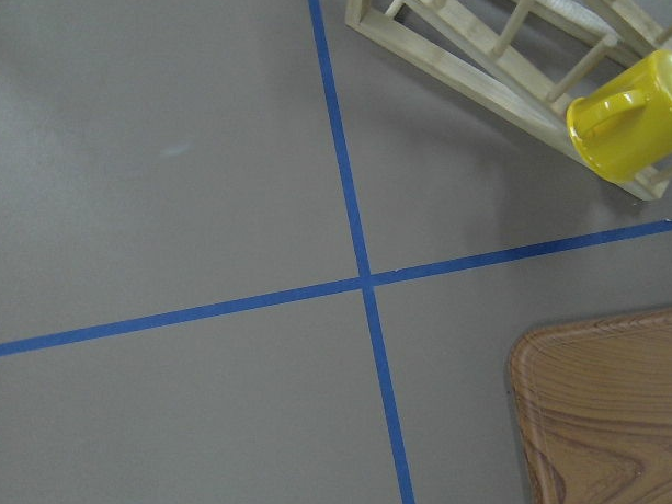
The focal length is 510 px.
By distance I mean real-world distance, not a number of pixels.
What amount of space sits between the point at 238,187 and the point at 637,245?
34.5 cm

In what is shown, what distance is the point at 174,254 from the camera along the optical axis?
1.411 ft

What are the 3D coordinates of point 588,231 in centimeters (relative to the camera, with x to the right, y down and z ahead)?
(21.5, -1.7, 43.4)

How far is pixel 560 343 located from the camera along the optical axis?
1.331 feet

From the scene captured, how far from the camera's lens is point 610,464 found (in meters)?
0.39

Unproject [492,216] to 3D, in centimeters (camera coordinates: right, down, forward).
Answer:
(13.4, -3.1, 43.6)

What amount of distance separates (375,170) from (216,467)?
0.911 ft

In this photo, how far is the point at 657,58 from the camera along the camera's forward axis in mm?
338

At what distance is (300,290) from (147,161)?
175 mm

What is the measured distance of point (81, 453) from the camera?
0.41 m

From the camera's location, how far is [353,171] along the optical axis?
0.44m

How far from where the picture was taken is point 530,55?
0.46m

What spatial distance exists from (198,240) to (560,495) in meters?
0.35

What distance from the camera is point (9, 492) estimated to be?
1.325 ft

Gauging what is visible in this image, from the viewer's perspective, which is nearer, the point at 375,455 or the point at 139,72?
the point at 375,455

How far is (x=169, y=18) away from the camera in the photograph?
18.11 inches

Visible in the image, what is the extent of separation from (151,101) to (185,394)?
0.26 m

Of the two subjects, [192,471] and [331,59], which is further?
[331,59]

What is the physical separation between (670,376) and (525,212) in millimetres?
172

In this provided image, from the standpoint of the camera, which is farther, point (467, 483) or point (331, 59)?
point (331, 59)

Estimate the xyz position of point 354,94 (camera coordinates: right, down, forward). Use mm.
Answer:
(16, -139, 450)
